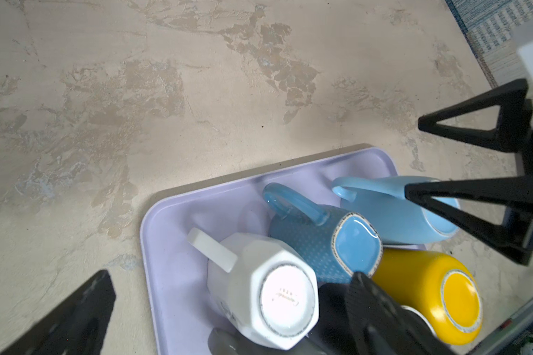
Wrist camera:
If the yellow mug at (x=425, y=279) and the white faceted ceramic mug at (x=261, y=278) were packed in a box in reverse order from how the photo shows them, which side would the yellow mug at (x=425, y=279) be on, right or left?
Left.
Answer false or true: the white faceted ceramic mug at (x=261, y=278) is to the right of the yellow mug at (x=425, y=279).
False.
